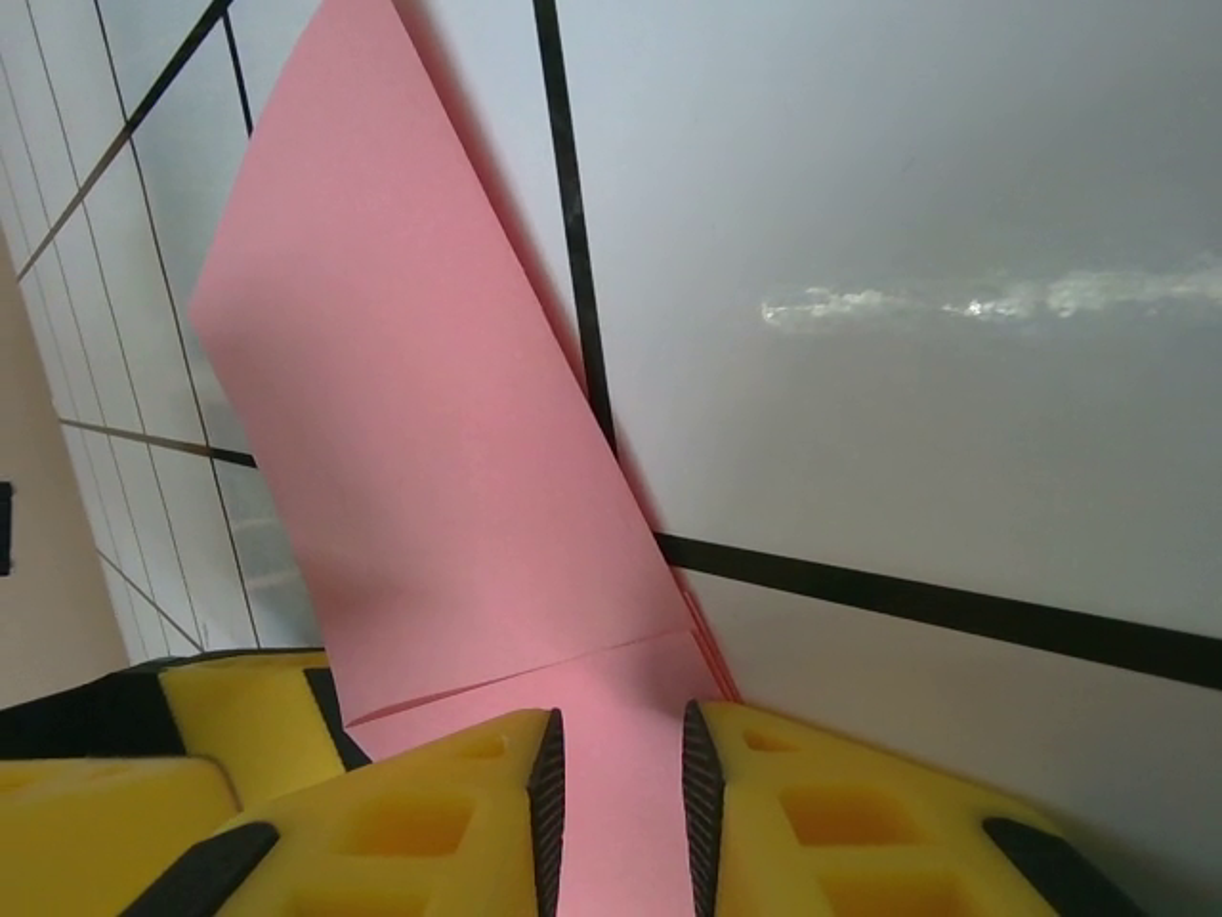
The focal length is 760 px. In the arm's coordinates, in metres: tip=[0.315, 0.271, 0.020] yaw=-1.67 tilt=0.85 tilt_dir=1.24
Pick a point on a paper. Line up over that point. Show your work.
Paper: pixel (421, 459)
Going straight down, the gripper lands at: (673, 717)
Error right in the picture ≈ -0.054 m
Error up in the picture ≈ 0.026 m
Picture right, in the arm's axes = (cos(yaw), sin(yaw)) = (cos(-1.67), sin(-1.67)) = (-0.099, -0.995)
Picture up, in the arm's axes = (-sin(yaw), cos(yaw)) = (0.995, -0.099)
Move = error right × picture right + error up × picture up = -0.054 × (-0.099, -0.995) + 0.026 × (0.995, -0.099) = (0.031, 0.051) m
New position = tip + move = (0.315, 0.271) + (0.031, 0.051) = (0.346, 0.322) m
Length of the move = √(0.031² + 0.051²) = 0.060 m
Lined up to begin with (within 0.02 m)? 0.060 ≥ 0.02, so no
